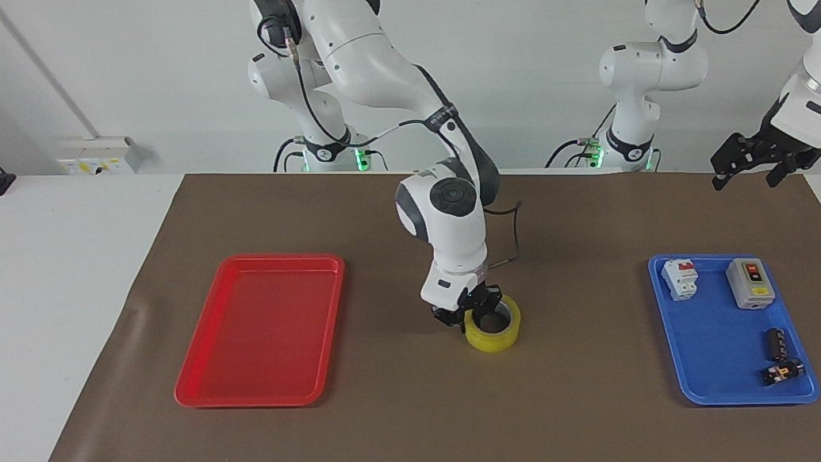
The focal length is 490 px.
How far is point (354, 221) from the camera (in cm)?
114.6
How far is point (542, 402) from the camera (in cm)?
89.8
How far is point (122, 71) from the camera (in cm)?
164.2
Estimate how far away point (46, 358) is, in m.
0.926
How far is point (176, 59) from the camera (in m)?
1.618
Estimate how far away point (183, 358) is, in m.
0.916
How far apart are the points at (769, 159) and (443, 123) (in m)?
0.487
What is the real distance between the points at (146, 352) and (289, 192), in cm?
46.9
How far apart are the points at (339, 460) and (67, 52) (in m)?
1.672
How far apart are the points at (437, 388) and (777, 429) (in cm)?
62.1
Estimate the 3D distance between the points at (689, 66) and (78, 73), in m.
1.903
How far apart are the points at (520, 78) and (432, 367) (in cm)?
120.4
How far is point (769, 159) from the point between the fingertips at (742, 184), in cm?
8.4
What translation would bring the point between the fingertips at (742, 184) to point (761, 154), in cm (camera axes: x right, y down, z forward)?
-1.7, -2.8, -8.2
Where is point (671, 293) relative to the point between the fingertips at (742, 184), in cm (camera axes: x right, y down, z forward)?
-0.6, 18.3, 27.0
